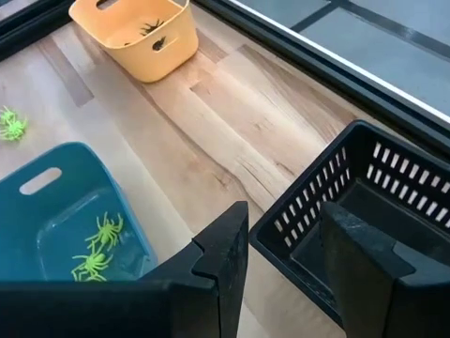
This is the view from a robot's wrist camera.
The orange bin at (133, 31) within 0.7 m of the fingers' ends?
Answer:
Yes
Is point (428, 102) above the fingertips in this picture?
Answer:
Yes
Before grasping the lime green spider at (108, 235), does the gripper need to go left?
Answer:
Yes
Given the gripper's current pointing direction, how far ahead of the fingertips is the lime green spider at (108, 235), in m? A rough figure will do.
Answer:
0.12
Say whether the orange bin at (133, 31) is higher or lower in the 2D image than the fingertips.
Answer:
Higher
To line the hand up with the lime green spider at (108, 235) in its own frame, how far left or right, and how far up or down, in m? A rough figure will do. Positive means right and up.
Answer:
(-0.14, -0.09)
